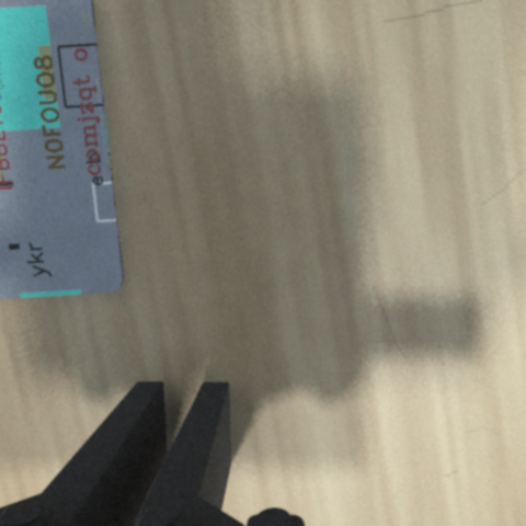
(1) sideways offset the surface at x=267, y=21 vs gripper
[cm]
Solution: Right 1.9 centimeters.
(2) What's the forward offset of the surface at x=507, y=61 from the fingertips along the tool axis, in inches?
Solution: 0.2 inches.
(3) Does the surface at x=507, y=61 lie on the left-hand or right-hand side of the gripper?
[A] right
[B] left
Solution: [A] right
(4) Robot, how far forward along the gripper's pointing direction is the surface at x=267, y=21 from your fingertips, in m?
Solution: 0.005 meters.
